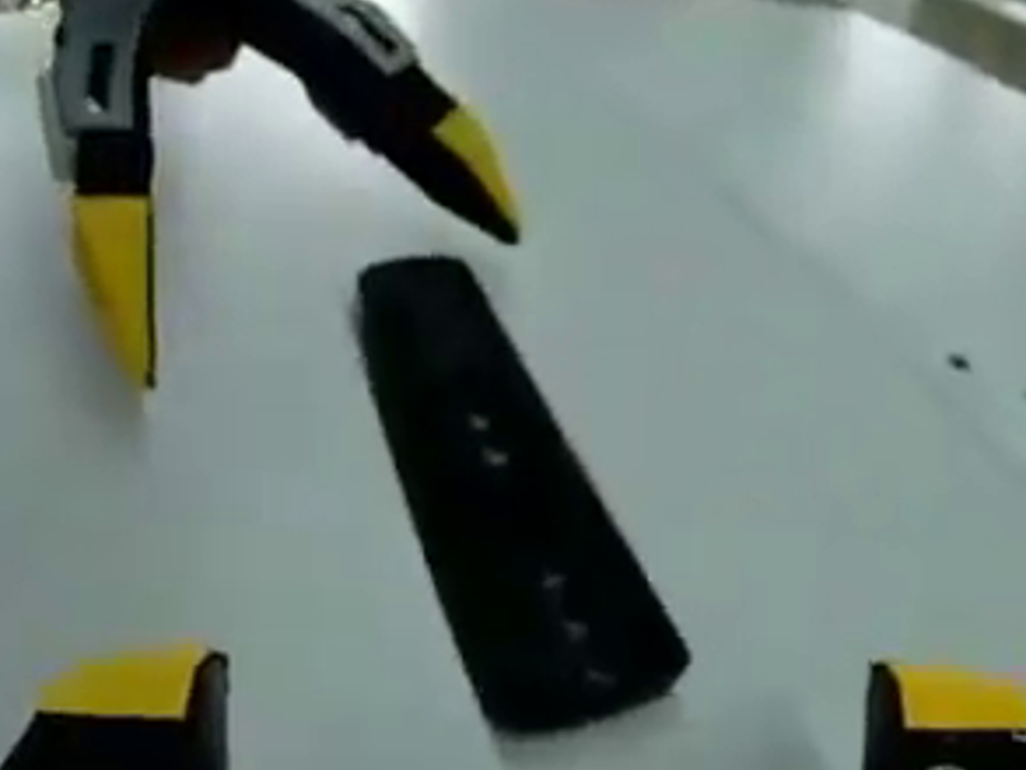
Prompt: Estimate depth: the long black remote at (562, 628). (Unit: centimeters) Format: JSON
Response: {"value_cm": 13.9}

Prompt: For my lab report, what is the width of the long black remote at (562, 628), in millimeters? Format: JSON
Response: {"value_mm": 40}

